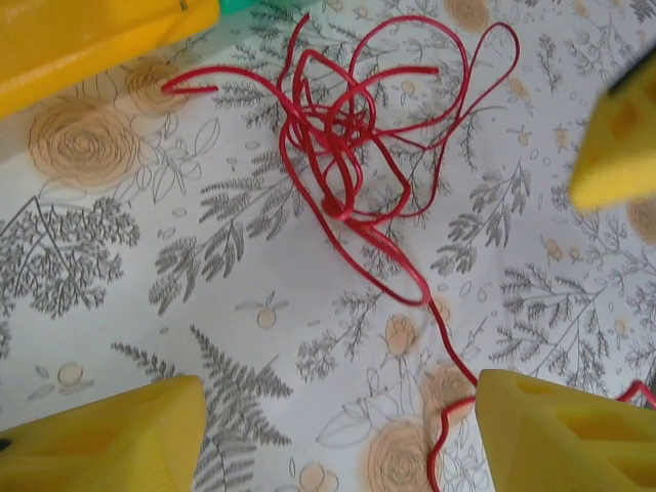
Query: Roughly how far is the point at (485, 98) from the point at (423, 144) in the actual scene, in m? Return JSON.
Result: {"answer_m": 0.068}
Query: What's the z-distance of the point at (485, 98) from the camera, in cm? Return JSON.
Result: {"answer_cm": 26.2}
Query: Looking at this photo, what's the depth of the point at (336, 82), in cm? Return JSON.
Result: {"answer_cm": 21.9}
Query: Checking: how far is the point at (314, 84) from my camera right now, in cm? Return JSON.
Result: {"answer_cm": 21.3}
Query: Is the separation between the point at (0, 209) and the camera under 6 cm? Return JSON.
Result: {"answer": false}
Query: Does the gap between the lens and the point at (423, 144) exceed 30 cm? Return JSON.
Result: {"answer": false}
